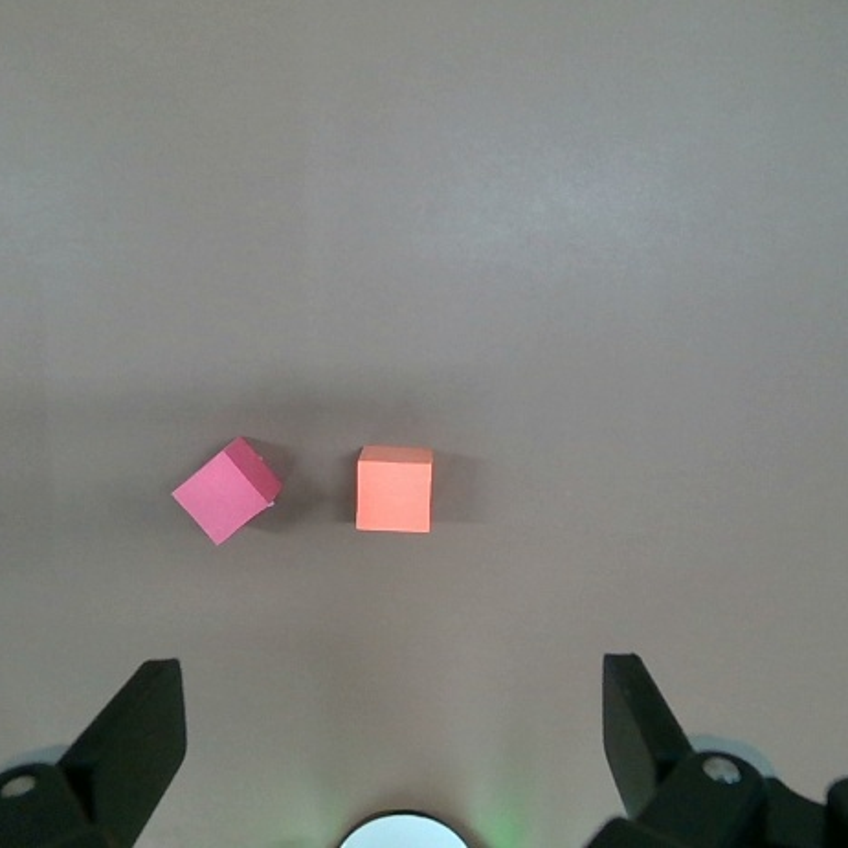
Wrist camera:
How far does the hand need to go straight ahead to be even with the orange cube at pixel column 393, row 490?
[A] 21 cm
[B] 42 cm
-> B
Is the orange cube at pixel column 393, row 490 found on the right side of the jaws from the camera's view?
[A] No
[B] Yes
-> A
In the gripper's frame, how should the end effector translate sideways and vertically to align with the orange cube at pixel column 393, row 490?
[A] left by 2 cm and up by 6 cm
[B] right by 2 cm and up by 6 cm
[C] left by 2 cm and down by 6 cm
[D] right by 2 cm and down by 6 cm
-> C
